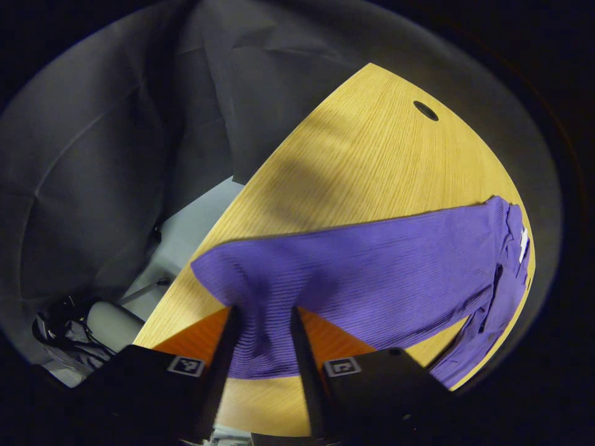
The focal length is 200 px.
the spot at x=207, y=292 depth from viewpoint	0.130 meters
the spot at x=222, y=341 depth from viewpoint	0.083 meters
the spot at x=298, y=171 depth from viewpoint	0.163 meters
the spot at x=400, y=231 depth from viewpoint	0.168 meters
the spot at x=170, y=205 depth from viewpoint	0.684 meters
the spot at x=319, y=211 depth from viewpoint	0.159 meters
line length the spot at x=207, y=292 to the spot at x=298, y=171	0.133 meters
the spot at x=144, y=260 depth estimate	0.667 meters
